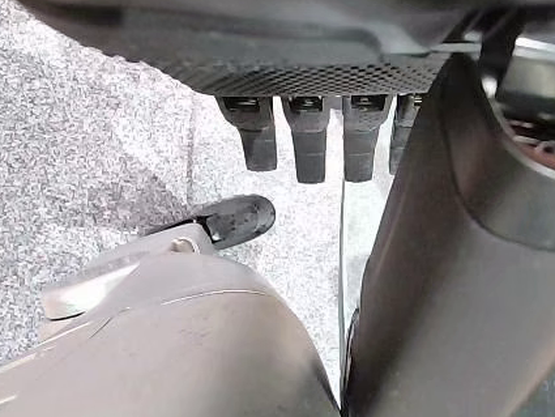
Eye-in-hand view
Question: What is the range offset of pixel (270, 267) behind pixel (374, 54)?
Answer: ~554 mm

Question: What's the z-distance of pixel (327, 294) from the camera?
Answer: ~622 mm

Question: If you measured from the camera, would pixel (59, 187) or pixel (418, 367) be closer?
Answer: pixel (418, 367)

